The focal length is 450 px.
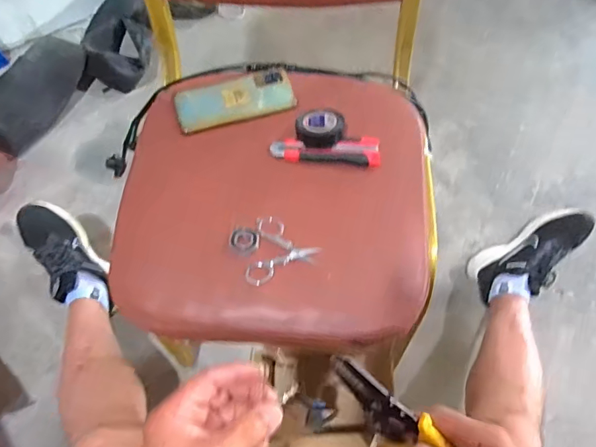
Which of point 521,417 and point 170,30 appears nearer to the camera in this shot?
point 521,417

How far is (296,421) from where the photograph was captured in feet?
2.610

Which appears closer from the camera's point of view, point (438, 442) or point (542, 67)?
point (438, 442)

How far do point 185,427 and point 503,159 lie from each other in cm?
100.9

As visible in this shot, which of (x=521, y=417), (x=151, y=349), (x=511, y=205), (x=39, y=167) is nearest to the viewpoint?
(x=521, y=417)

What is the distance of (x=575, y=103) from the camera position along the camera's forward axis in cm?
112.6

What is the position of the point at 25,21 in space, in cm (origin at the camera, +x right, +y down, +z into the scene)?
(-73.1, -54.4, 125.9)

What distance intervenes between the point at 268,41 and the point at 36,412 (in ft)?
3.439

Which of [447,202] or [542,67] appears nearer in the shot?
[447,202]

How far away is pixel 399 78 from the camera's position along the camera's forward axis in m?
0.696

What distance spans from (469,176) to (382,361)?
0.564m

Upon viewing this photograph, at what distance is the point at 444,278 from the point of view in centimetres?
95.6

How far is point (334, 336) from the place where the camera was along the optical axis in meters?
0.487

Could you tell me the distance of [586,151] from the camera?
1.080 metres

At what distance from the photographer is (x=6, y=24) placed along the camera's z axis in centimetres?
123.8

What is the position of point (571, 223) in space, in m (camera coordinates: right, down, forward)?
(0.513, 0.001, 0.816)

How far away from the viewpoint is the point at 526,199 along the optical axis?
103.1cm

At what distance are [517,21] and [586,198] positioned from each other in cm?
54.7

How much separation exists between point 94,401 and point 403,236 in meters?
0.511

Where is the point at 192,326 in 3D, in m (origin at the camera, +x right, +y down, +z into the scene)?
(-0.117, 0.115, 0.510)

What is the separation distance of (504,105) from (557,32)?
29.8 centimetres

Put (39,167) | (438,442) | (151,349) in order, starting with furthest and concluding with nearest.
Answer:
(39,167), (151,349), (438,442)

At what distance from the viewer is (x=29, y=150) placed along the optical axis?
3.816ft
